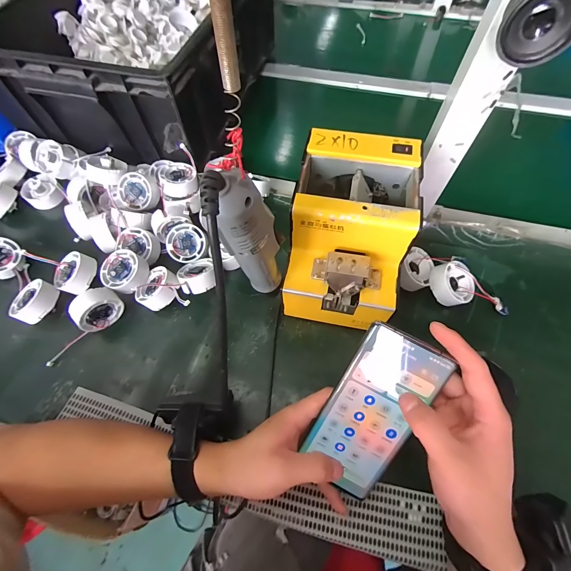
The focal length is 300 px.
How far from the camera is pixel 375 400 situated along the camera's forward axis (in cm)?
26.3

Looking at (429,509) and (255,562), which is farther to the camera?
(255,562)

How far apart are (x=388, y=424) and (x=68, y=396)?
0.359m

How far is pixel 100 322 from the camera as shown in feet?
1.277

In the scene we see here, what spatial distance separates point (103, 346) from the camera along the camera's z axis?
396 mm

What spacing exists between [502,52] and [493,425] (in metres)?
0.291

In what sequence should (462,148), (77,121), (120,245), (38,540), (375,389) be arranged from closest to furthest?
(375,389), (462,148), (120,245), (77,121), (38,540)

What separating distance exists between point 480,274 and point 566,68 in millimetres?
905

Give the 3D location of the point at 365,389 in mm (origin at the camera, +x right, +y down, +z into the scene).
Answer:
(69, 90, 263)

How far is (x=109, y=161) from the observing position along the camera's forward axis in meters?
0.458

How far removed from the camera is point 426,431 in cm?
21.9

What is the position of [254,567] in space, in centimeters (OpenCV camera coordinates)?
(-3.8, 34.9, 37.7)

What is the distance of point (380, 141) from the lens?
0.331 meters

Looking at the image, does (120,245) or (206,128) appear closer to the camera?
(120,245)

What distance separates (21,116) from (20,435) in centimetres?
50.7

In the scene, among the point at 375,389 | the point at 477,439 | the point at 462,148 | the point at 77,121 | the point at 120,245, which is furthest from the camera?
the point at 77,121

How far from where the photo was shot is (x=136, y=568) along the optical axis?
34.47 inches

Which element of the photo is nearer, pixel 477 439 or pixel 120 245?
pixel 477 439

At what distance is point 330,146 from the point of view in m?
0.333

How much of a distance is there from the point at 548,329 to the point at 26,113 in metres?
0.831

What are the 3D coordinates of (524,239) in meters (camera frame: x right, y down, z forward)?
(0.336, -0.064, 0.427)

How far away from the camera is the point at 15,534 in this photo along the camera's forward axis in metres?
0.253

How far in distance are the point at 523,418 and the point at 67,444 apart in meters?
0.467
